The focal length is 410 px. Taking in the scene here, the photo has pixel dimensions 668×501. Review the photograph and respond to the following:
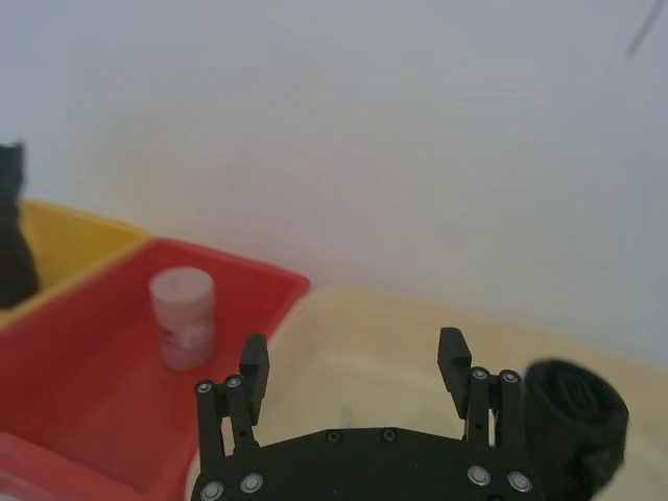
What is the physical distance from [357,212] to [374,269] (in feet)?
0.22

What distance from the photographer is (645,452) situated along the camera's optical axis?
1.029 feet

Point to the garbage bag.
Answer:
(574,419)

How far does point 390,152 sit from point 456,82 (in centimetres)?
8.2

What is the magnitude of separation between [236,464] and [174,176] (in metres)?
0.41

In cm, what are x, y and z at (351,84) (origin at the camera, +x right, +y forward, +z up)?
(1.3, 36.0, 14.7)

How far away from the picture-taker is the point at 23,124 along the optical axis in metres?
0.48

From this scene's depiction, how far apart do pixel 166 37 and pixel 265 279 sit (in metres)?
0.25

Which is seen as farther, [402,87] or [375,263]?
[375,263]

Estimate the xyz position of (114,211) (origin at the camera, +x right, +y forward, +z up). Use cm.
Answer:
(-27.5, 50.6, 4.9)

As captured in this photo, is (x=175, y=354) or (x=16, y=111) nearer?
(x=175, y=354)

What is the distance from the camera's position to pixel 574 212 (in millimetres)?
361

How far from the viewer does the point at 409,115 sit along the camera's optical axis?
36.0 centimetres

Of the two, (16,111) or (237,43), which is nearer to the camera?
(237,43)

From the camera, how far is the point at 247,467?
4.06 inches

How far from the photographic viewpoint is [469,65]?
32.7 centimetres

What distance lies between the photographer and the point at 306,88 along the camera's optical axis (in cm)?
37.4

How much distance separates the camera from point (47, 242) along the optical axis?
17.18 inches
